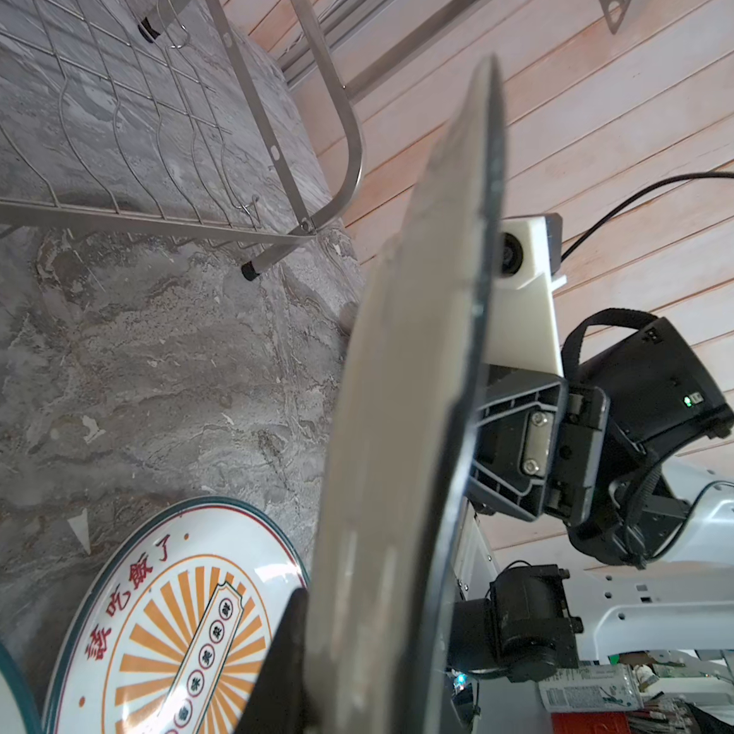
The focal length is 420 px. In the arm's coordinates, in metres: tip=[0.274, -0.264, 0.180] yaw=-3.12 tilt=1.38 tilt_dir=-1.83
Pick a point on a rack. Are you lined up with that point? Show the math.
Rack: pixel (40, 108)
Where the gripper would land if lowered vertically: (35, 677)
Error right in the picture ≈ -0.125 m
Error up in the picture ≈ 0.261 m
Picture right, in the arm's axes = (cos(yaw), sin(yaw)) = (cos(-3.12), sin(-3.12)) = (-1.000, -0.022)
Picture up, in the arm's axes = (-sin(yaw), cos(yaw)) = (0.022, -1.000)
Move = error right × picture right + error up × picture up = -0.125 × (-1.000, -0.022) + 0.261 × (0.022, -1.000) = (0.131, -0.258) m
New position = tip + move = (0.274, -0.264) + (0.131, -0.258) = (0.405, -0.522) m
Distance to move = √(0.131² + (-0.258)²) = 0.289 m
Lined up (within 0.02 m)? 0.289 ≥ 0.02, so no
